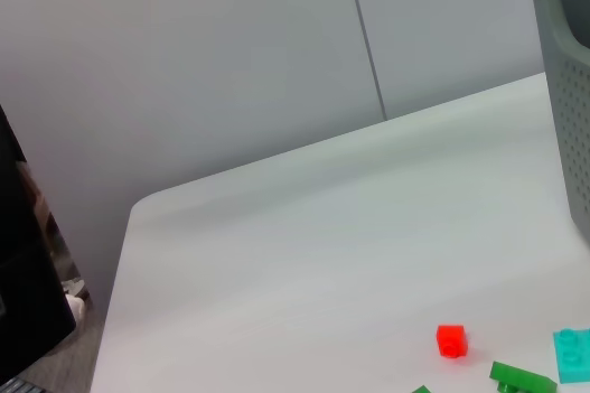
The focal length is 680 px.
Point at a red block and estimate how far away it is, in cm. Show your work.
Pixel: (451, 336)
Endpoints: (452, 325), (452, 357)
Size in pixels = 357 − 325 = 32 px
True size ≈ 1.9 cm
Distance from the camera = focal length × true size ÷ size in pixels = 680 × 1.9 ÷ 32 = 40.4 cm
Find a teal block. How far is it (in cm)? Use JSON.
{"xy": [586, 353], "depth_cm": 37.5}
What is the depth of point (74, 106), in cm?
74.5
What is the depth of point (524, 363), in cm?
39.2
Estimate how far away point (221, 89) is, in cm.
77.1
